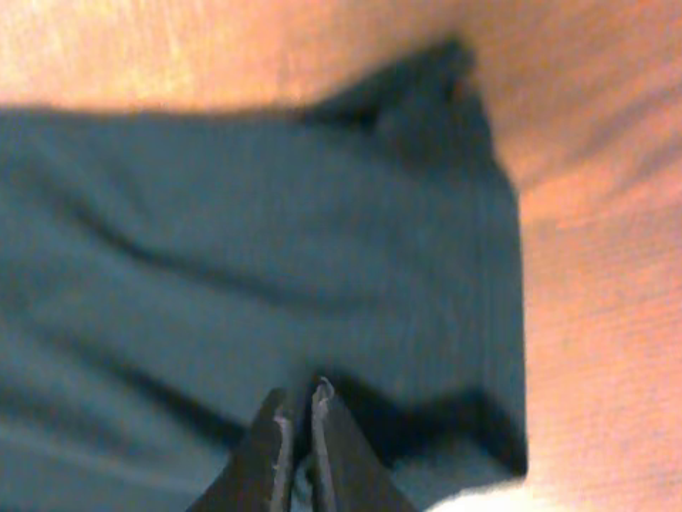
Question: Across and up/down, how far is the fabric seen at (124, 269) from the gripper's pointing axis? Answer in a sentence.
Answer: It's 0.096 m to the left and 0.039 m down in the gripper's frame.

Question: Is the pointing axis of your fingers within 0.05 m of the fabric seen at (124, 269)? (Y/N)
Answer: N.

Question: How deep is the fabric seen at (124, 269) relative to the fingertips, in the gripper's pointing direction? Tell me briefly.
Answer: About 0.149 m along the axis.

